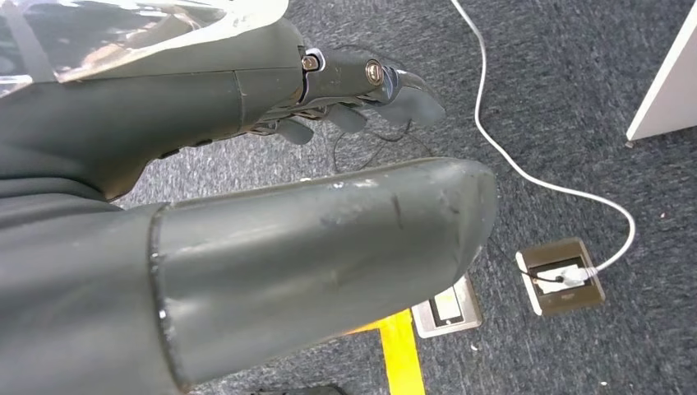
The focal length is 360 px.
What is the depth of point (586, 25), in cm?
74.9
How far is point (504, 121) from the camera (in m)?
0.730
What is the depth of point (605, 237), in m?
0.633
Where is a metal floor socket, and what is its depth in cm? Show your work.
Position in the image: (449, 313)
Edges: (414, 320), (475, 299)
Span in pixels = sqrt((475 - 414)**2 + (320 - 299)**2) = 65 px
Physical span ~ 12.0 cm
Depth = focal length * physical span / span in pixels = 360 * 12.0 / 65 = 66.5 cm
